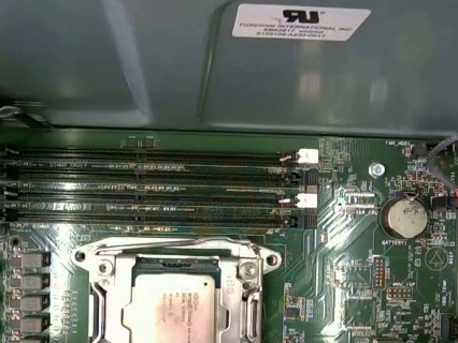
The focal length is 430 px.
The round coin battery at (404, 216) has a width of 2.4cm.
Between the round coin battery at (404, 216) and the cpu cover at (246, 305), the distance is 9.0cm.
